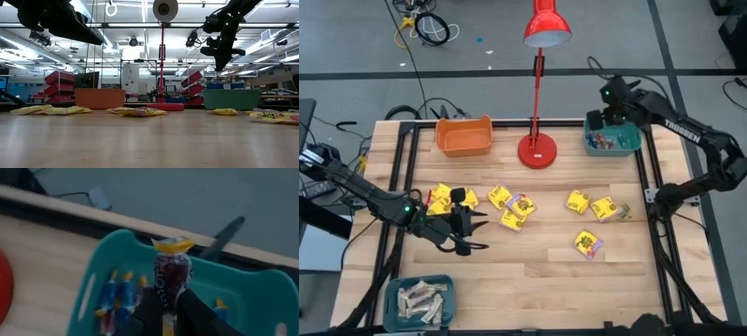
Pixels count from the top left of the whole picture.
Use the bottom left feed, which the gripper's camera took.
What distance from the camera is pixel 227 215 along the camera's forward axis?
1123 millimetres

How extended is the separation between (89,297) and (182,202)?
985 millimetres

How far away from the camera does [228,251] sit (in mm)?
281

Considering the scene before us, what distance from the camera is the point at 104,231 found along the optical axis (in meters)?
0.278

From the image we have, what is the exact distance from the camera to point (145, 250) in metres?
0.242

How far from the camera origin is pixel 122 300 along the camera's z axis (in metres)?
0.246

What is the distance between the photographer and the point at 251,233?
1.108 metres

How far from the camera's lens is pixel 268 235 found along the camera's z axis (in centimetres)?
111.4

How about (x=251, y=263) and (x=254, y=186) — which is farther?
(x=254, y=186)

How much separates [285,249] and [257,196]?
0.314 meters

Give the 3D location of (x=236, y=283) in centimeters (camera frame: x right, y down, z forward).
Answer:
(10.4, 3.8, 26.0)

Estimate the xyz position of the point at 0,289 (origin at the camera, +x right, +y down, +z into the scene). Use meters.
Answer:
(-0.173, 0.044, 0.240)

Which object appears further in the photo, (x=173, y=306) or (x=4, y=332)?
(x=4, y=332)

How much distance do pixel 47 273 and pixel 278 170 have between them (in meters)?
1.357

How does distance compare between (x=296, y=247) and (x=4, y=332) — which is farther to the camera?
(x=296, y=247)

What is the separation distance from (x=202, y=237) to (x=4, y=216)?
0.890 feet

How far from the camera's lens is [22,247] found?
0.277 m
